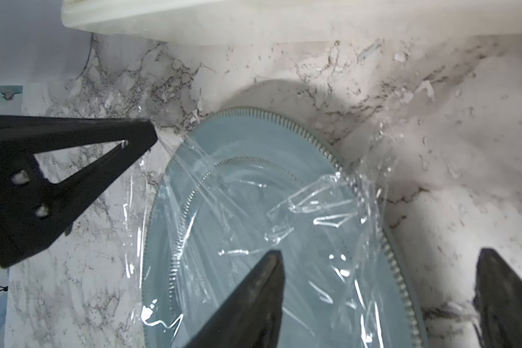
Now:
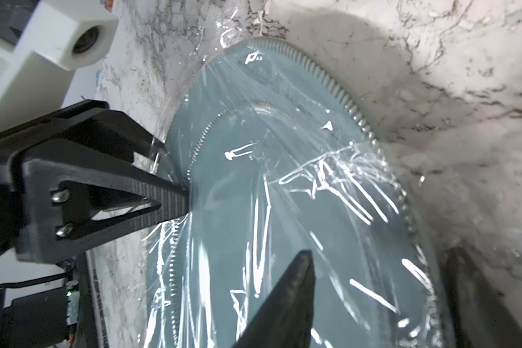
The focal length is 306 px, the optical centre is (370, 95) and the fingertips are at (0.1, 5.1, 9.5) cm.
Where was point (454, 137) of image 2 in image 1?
[353, 138]
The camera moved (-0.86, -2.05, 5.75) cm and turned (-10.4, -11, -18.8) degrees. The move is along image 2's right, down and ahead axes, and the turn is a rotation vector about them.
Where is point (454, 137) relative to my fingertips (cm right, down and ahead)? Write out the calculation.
Same point in image 1: (353, 138)
Lens distortion: small
With the camera's turn undone = (353, 138) rotated by (10.4, 11, 18.8) degrees = (407, 85)
Parallax in y = 85 − 137 = -52 px
Pixels from centre = 85 − 95 = -10 px
Depth = (focal length × move down − pixels from centre × move ahead) ÷ parallax = (306 × (-2.05) − (-10) × 5.75) ÷ (-52) = (-627.3 − (-57.5)) ÷ (-52) = -569.8 ÷ (-52) = 11.0 cm
Right of the camera = (x − centre x) × depth ÷ focal length = (454 − 370) × 11.0 ÷ 306 = 3.0 cm
Down from the camera = (y − centre y) × depth ÷ focal length = (137 − 95) × 11.0 ÷ 306 = 1.5 cm
Offset = (right, down, depth) − fingertips = (3.0, 1.5, 11.0) − (0.1, 5.1, 9.5) = (2.9, -3.6, 1.5) cm
Is that point where the fingertips would close? no
